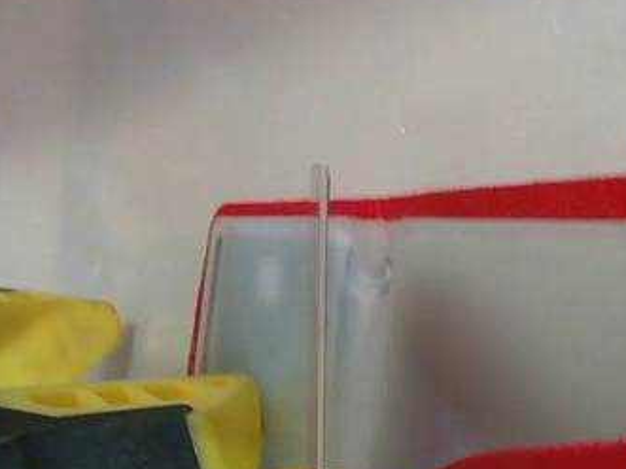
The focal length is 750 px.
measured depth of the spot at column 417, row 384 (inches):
6
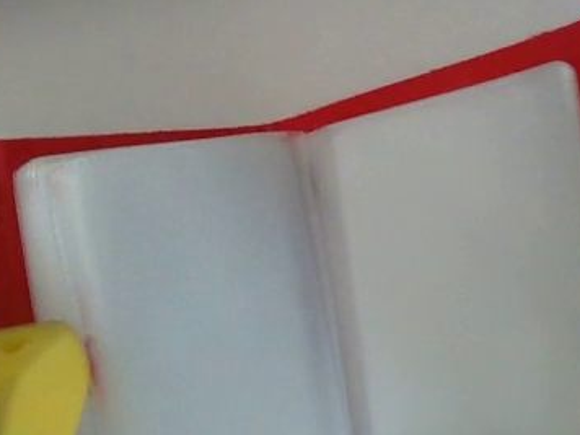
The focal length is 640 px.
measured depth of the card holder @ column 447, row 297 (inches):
6
